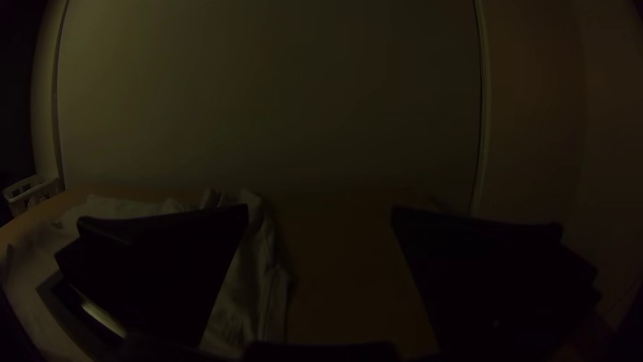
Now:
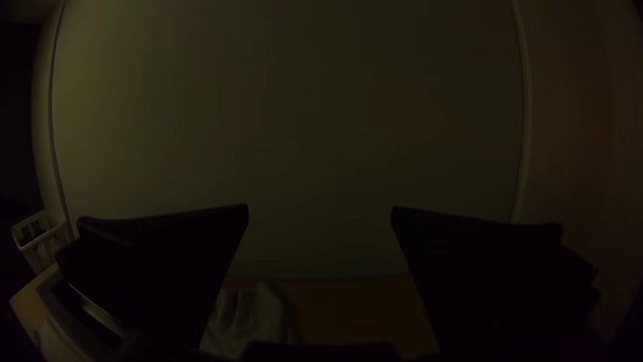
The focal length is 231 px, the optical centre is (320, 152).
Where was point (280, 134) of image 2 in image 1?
[270, 54]
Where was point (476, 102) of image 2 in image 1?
[432, 40]
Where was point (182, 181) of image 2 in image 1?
[183, 100]
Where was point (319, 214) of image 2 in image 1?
[299, 121]
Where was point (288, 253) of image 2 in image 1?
[270, 162]
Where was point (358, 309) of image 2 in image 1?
[333, 206]
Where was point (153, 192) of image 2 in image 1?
[153, 115]
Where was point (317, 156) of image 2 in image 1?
[298, 71]
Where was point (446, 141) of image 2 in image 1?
[406, 67]
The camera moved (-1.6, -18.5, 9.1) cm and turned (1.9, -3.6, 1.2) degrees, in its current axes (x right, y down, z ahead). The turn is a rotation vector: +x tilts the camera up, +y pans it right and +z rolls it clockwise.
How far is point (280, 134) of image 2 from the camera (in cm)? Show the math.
Match in image 1: (270, 54)
Lens distortion: too large to triangulate
Depth: about 43.9 cm
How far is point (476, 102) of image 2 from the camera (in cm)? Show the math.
Match in image 1: (432, 40)
Lens distortion: too large to triangulate
Depth: about 41.7 cm
